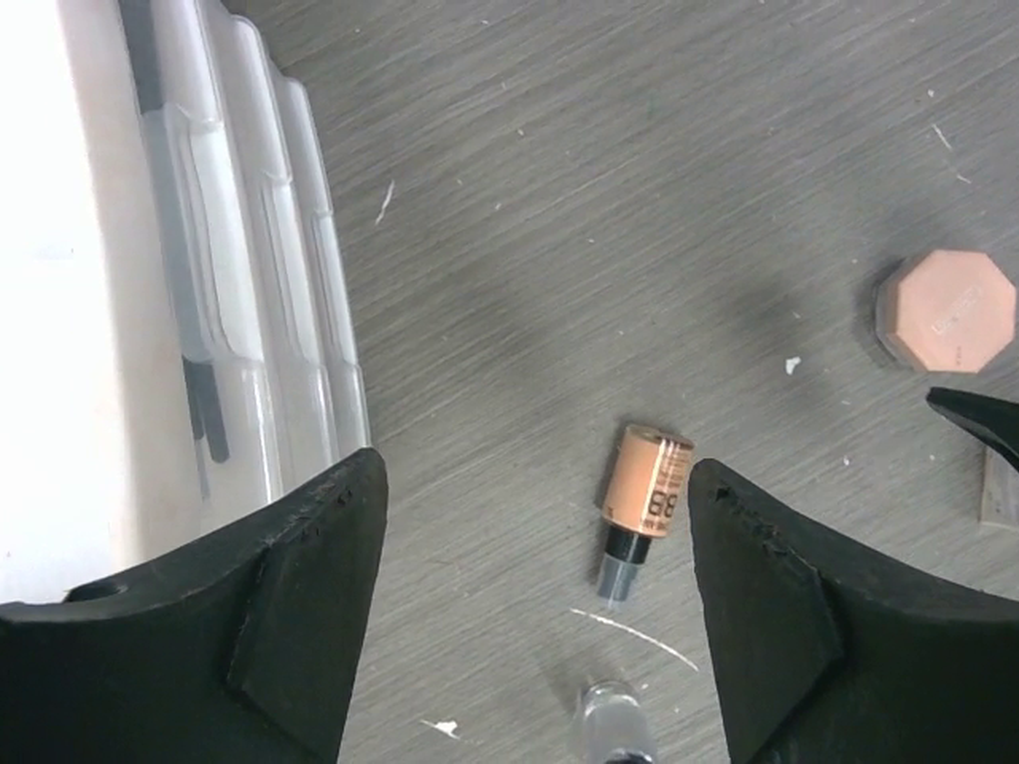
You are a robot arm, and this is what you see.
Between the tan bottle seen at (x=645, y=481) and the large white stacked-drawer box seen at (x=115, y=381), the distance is 25cm.
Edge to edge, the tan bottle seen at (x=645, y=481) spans 3cm.
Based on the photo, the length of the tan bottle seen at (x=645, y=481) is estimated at 9cm.
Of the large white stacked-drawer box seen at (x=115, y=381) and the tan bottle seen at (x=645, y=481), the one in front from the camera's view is the large white stacked-drawer box.
